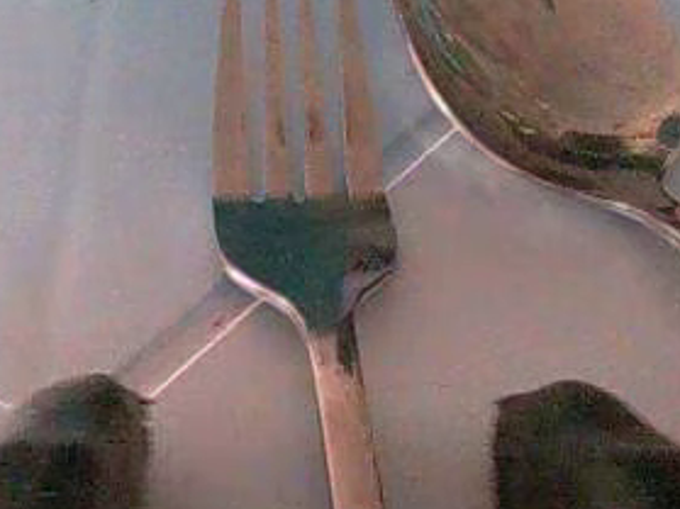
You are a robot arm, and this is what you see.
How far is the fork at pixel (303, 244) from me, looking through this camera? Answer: 5.0 inches
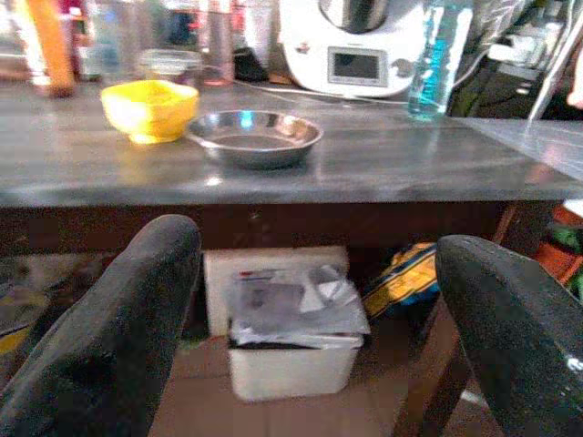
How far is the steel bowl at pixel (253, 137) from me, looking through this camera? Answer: 18.0 inches
